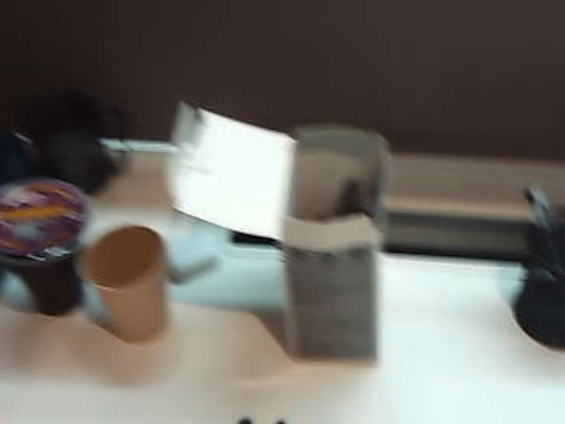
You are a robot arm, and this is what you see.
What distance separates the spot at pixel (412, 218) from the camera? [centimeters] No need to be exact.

Looks like 79 cm.

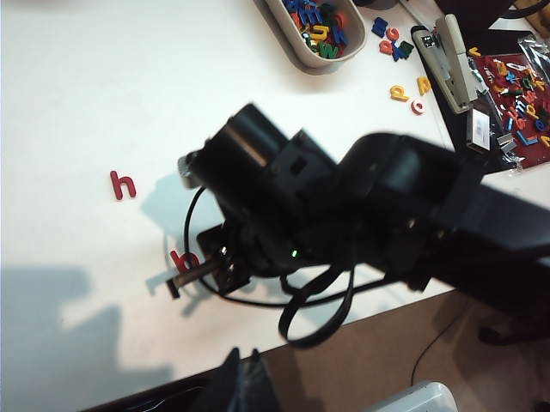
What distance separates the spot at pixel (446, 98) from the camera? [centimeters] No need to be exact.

Looks like 67 cm.

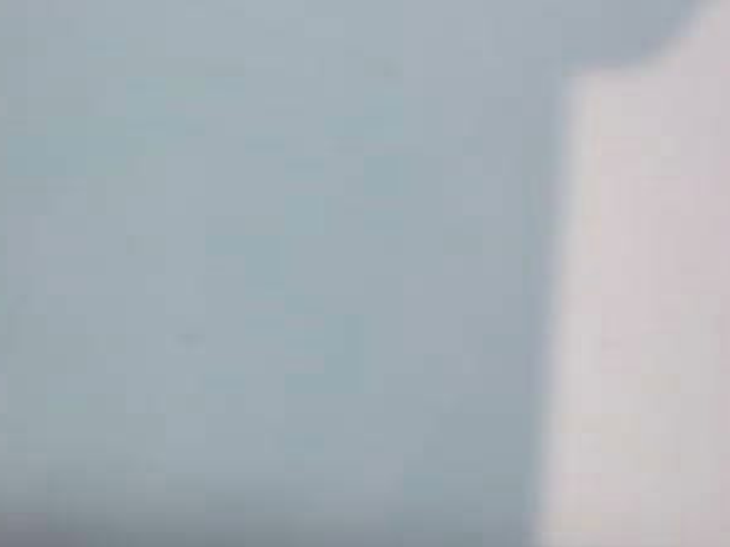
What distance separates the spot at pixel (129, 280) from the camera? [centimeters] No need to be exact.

Looks like 9 cm.

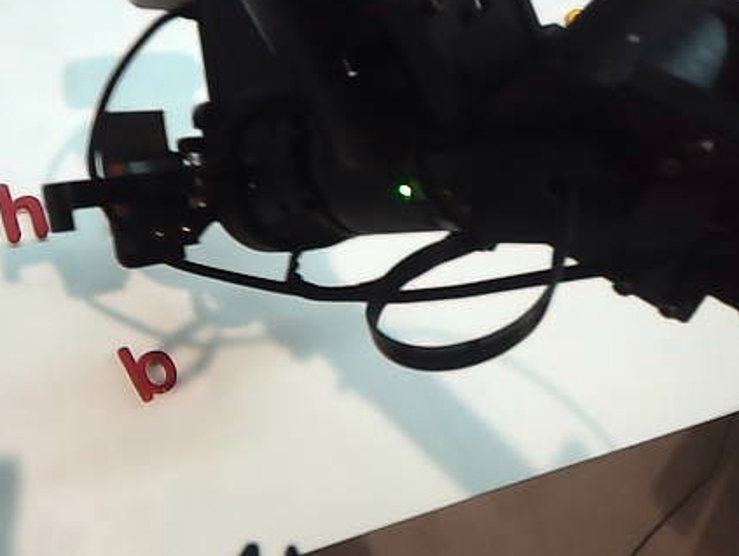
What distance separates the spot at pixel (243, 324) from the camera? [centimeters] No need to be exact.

Looks like 45 cm.

